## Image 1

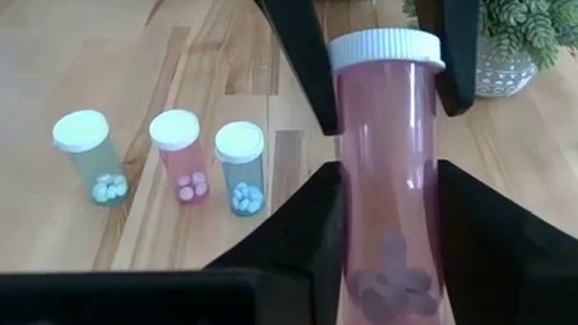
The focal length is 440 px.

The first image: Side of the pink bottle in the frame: left.
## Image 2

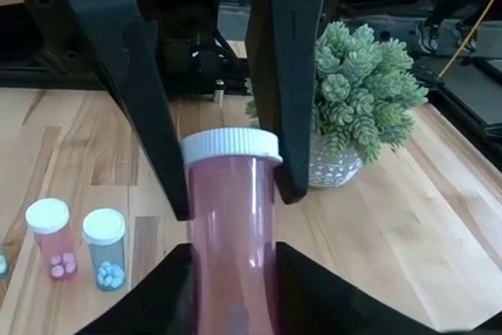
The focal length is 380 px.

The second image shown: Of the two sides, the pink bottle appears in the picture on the left.
